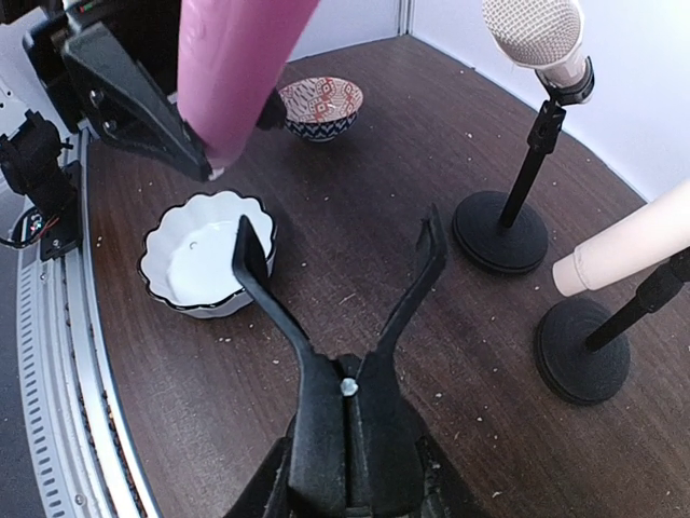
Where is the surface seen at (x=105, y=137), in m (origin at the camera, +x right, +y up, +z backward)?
(-0.115, 0.056, -0.139)

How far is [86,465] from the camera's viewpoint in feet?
0.774

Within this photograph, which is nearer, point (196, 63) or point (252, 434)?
point (196, 63)

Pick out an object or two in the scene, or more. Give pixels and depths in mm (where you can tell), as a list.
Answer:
- stand [582, 350]: 285 mm
- patterned bowl [321, 108]: 495 mm
- clip [194, 246]: 365 mm
- mesh-headed microphone [536, 32]

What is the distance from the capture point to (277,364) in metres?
0.305

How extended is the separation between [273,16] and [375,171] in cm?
37.9

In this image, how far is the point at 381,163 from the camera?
451 mm

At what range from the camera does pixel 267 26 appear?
7.3cm

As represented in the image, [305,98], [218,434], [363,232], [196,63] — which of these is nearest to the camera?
[196,63]

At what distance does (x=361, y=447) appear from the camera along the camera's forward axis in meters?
0.075

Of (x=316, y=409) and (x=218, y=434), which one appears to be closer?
(x=316, y=409)

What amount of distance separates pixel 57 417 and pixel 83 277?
6.59 inches

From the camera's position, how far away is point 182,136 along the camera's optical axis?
0.115m

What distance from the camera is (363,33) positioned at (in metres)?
0.722

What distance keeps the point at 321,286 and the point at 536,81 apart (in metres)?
0.530

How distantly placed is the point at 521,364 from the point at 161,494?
1.105ft

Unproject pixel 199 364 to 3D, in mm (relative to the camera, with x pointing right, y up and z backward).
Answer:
(-136, -97, -303)

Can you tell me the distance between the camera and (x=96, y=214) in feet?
1.351
